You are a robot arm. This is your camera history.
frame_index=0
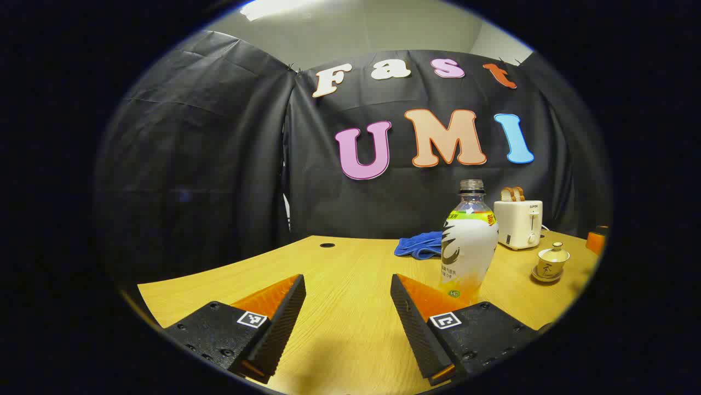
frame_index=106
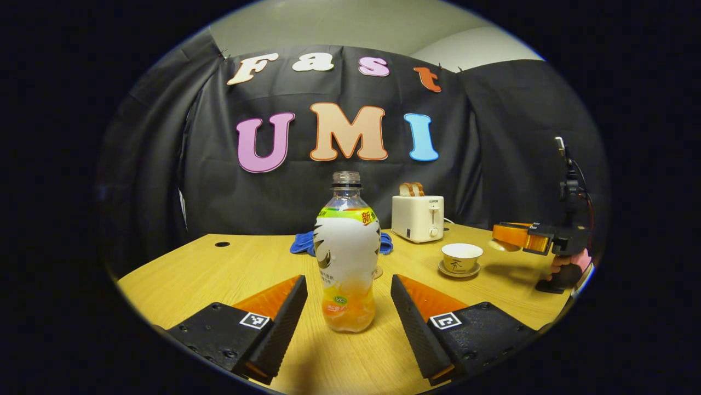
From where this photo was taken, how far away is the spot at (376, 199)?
84.8 cm.
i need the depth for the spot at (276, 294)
10.0 cm.
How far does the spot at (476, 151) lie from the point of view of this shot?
89.8 cm.
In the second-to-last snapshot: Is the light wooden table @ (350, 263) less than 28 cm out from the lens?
No.
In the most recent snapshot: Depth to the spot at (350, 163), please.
80.6 cm.
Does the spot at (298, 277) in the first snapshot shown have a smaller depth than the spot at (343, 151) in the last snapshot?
Yes.
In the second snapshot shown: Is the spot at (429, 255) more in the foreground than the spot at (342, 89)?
Yes.
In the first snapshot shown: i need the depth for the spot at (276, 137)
82.9 cm.
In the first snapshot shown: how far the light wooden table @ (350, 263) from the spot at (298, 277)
34.1 cm.
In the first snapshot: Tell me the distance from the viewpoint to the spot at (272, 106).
80.8 cm.
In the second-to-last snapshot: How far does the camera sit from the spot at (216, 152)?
55.1 cm.
